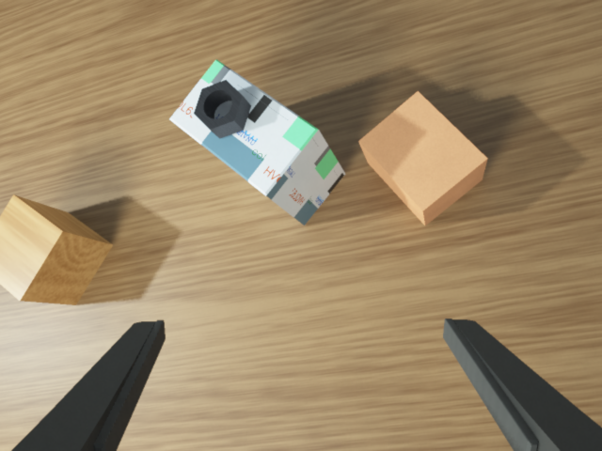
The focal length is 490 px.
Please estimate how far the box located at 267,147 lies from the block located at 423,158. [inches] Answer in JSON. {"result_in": 2.7}
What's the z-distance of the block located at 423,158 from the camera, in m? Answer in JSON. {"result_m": 0.214}
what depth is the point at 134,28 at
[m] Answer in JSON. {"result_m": 0.313}
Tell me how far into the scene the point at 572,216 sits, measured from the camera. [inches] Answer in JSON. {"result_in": 8.7}
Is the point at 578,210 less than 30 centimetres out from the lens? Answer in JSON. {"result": true}
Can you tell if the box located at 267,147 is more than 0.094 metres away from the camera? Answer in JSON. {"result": true}
